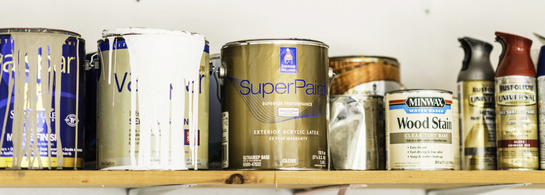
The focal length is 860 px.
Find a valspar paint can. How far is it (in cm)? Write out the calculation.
Pixel: (153, 100)
Edge pixels: (152, 29), (153, 169)
Size in pixels = sqrt((153 - 152)^2 + (169 - 29)^2) = 140 px
Actual size: about 19.6 cm
Distance from the camera = focal length * actual size / size in pixels = 860 * 19.6 / 140 = 120.4 cm
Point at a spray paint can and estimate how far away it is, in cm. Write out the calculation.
Pixel: (515, 105)
Edge pixels: (513, 35), (519, 169)
Size in pixels = sqrt((519 - 513)^2 + (169 - 35)^2) = 134 px
Actual size: about 21.2 cm
Distance from the camera = focal length * actual size / size in pixels = 860 * 21.2 / 134 = 136.1 cm
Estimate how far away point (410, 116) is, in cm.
130.9
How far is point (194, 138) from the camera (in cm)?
122.9
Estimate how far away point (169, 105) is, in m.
1.215
